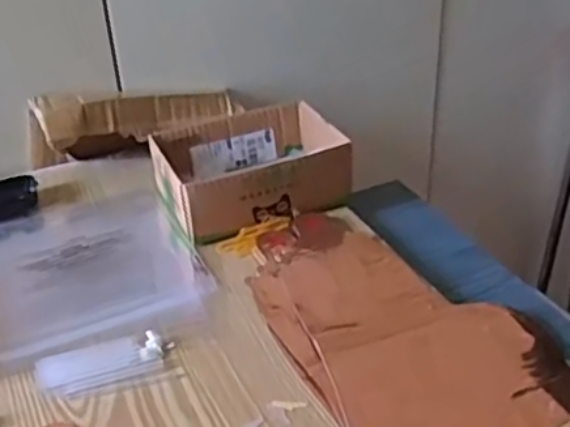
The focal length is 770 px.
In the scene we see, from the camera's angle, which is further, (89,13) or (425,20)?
(425,20)

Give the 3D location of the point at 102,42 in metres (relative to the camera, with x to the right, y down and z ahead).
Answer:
(-0.218, -0.205, 0.909)

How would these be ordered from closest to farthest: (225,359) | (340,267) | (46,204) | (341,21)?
(225,359), (340,267), (46,204), (341,21)

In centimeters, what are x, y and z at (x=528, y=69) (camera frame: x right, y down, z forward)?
(42.3, -25.0, 135.7)

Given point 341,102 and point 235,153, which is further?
point 341,102

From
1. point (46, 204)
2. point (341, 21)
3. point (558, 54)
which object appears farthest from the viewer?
point (558, 54)

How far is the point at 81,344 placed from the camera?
65.6 centimetres

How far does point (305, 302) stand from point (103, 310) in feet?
0.60

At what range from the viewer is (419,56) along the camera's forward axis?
1126 mm

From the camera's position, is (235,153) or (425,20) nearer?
(235,153)

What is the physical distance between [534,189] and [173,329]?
0.95m

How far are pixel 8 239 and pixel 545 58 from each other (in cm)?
94.6

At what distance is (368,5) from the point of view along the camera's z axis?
107.8 cm

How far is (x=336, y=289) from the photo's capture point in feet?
2.28

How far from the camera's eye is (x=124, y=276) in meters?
0.73

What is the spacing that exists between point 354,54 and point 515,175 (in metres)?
0.49

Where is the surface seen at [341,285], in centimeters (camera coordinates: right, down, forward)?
(5.1, 6.5, 69.9)

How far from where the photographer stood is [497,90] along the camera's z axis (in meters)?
1.41

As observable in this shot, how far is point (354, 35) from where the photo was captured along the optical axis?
3.611 feet

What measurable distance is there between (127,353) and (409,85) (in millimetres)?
669

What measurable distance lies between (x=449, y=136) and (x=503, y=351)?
0.92m

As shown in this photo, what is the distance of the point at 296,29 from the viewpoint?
108.7cm

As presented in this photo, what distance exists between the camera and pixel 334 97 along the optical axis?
114.0 cm
